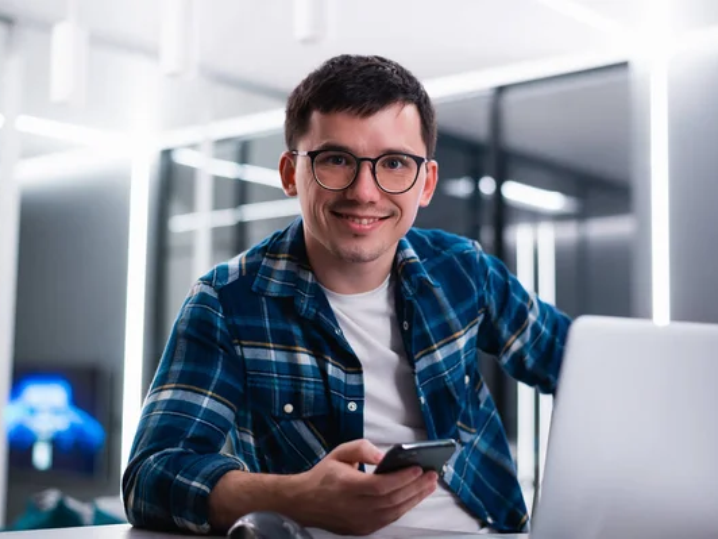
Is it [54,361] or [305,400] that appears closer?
[305,400]

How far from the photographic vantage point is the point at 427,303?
5.12 feet

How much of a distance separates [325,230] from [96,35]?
149 inches

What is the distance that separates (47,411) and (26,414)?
0.42ft

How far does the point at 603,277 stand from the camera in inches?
183

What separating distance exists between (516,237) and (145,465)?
3.92 m

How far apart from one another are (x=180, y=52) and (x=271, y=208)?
2.69 m

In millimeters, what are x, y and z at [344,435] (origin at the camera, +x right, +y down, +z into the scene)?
(-23, 270, 1435)

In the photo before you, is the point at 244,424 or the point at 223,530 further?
the point at 244,424

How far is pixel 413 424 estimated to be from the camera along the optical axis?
4.92 feet

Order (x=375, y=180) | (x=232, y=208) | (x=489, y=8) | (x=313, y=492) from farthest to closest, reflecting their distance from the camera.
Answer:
(x=232, y=208) → (x=489, y=8) → (x=375, y=180) → (x=313, y=492)

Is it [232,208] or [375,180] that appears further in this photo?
[232,208]

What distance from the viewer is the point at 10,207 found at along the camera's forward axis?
4313 mm

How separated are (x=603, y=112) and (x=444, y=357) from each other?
11.5ft

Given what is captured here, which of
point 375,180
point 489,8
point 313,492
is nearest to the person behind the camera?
point 313,492

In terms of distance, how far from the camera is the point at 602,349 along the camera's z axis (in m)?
1.00

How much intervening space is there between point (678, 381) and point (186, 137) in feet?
15.4

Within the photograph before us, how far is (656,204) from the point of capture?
4474mm

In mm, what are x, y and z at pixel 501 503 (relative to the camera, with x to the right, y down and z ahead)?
(257, 421, 1588)

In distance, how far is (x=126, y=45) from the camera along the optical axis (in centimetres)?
490

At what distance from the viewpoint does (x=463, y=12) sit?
4.38 m

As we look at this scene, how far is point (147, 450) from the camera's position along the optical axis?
1.24m

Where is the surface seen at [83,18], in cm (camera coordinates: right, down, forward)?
(-141, -128, 451)
